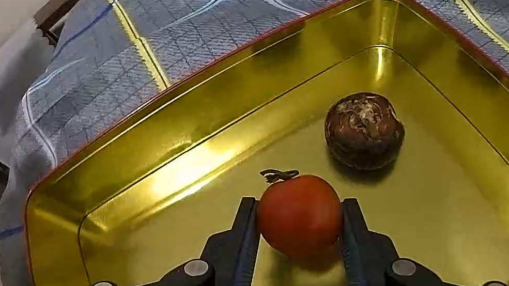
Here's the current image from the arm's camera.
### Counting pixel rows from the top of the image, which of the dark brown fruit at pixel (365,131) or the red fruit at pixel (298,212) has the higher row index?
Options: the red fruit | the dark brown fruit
the red fruit

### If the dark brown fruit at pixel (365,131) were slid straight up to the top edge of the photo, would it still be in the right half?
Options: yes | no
yes

